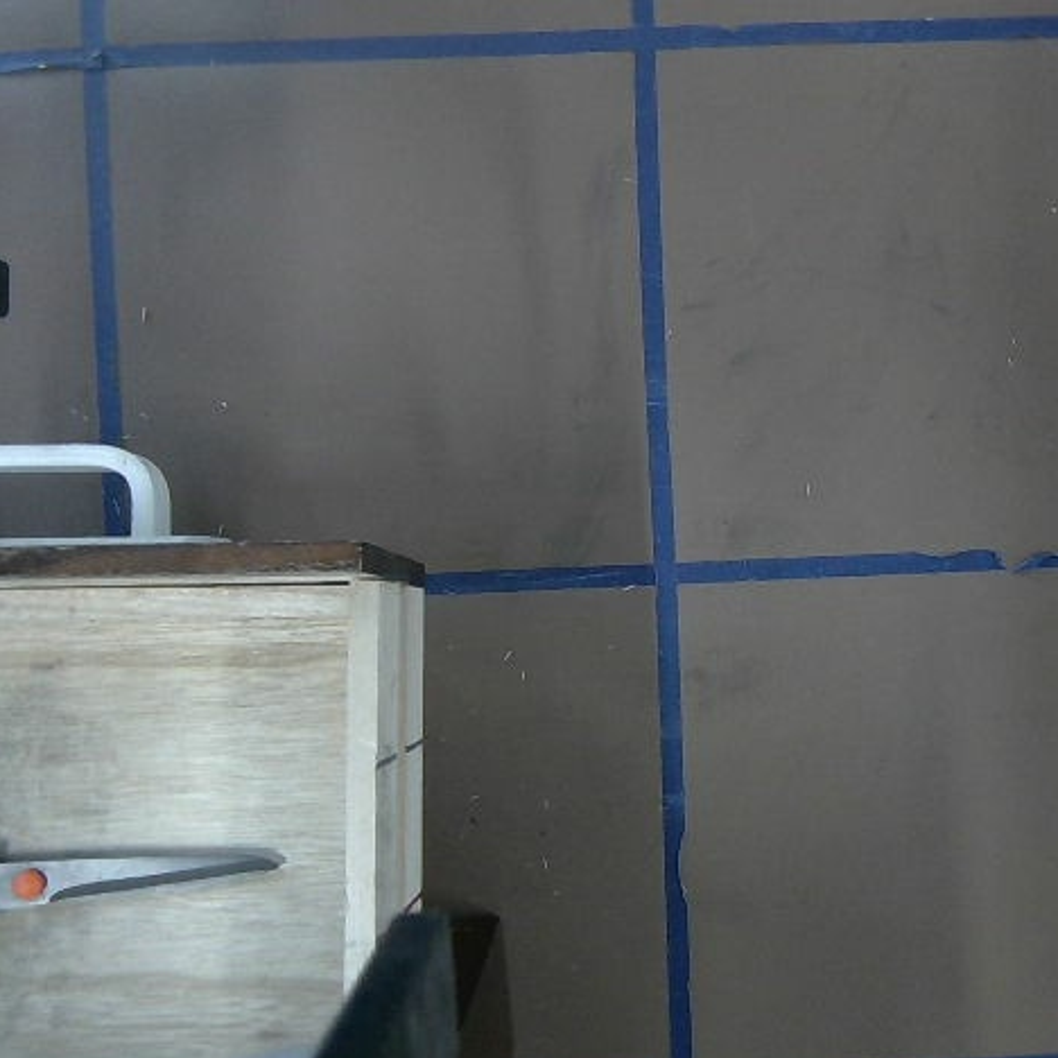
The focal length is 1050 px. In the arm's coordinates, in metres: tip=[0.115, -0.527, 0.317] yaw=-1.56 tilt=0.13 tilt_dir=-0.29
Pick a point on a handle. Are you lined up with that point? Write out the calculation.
Handle: pixel (141, 473)
Spot straight below the gripper: (692, 683)
Error right in the image ≈ -0.179 m
Error up in the image ≈ 0.088 m
Image right, in the arm's axes = (cos(yaw), sin(yaw)) = (cos(-1.56), sin(-1.56)) = (0.011, -1.000)
Image up, in the arm's axes = (-sin(yaw), cos(yaw)) = (1.000, 0.011)
Move = error right · image right + error up · image up = -0.179 · (0.011, -1.000) + 0.088 · (1.000, 0.011) = (0.086, 0.180) m
New position = tip + move = (0.115, -0.527) + (0.086, 0.180) = (0.201, -0.347) m
Length of the move = √(0.086² + 0.180²) = 0.199 m
Lined up (within 0.02 m)? 0.199 ≥ 0.02, so no
